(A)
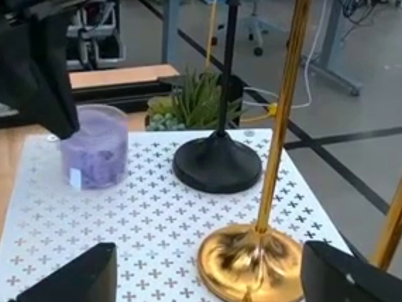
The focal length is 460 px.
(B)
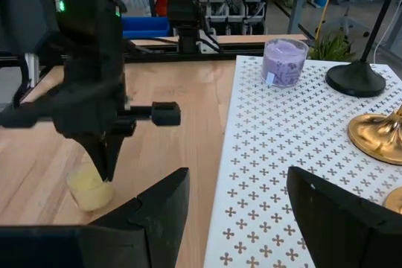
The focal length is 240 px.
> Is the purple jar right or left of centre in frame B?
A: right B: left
A
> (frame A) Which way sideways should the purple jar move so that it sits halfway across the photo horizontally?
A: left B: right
B
